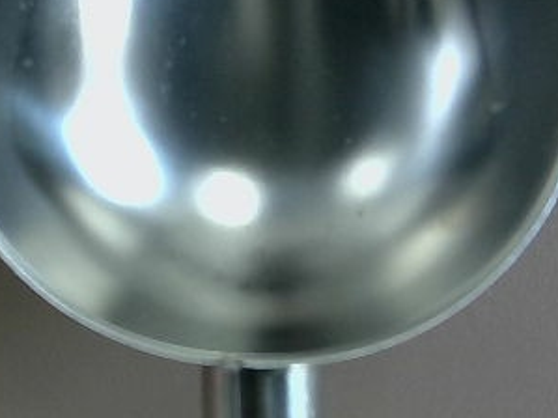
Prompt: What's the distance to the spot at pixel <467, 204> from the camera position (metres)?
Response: Approx. 0.124 metres.

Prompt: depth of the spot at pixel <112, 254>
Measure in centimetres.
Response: Approx. 11.3 centimetres.

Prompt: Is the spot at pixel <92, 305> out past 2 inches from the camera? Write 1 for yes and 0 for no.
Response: 1

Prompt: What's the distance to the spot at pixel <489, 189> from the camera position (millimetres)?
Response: Approx. 126 millimetres.

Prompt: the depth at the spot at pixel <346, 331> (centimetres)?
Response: Approx. 11.4 centimetres.

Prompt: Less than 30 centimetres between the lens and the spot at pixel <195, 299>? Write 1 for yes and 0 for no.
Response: 1

